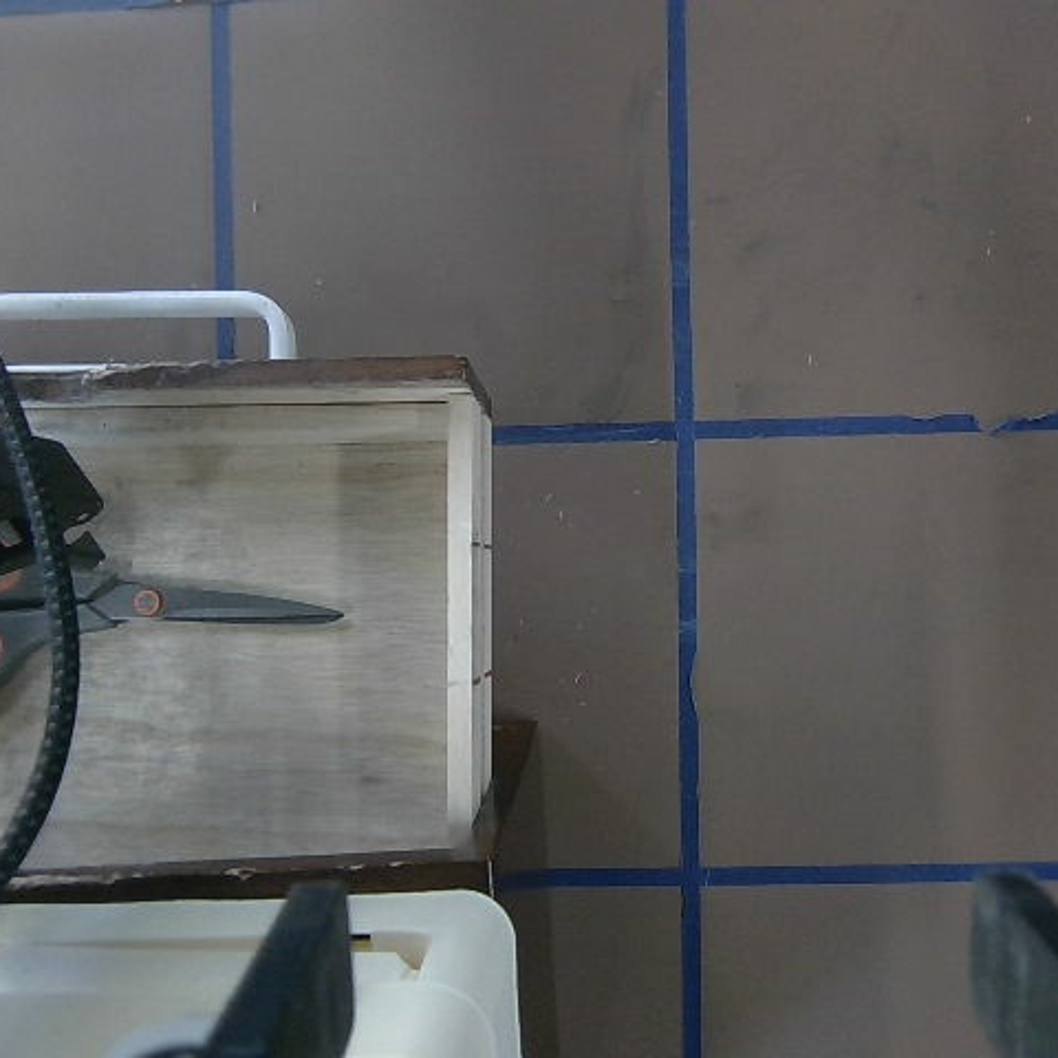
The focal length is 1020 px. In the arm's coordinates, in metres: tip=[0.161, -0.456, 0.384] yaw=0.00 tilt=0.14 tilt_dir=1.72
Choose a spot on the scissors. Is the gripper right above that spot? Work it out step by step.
Scissors: at (7, 622)
Spot straight below the gripper: (625, 667)
Offset right in the picture ~ -0.256 m
Offset up in the picture ~ 0.036 m
Picture right, in the arm's axes = (cos(yaw), sin(yaw)) = (cos(0.00), sin(0.00)) = (1.000, 0.000)
Picture up, in the arm's axes = (-sin(yaw), cos(yaw)) = (0.000, 1.000)
Move = offset right * picture right + offset up * picture up = -0.256 * (1.000, 0.000) + 0.036 * (0.000, 1.000) = (-0.256, 0.036) m
Goal = tip + move = (0.161, -0.456) + (-0.256, 0.036) = (-0.095, -0.420) m
Distance to move = sqrt((-0.256)**2 + 0.036**2) = 0.259 m
Lined up (within 0.02 m)? 0.259 >= 0.02, so no
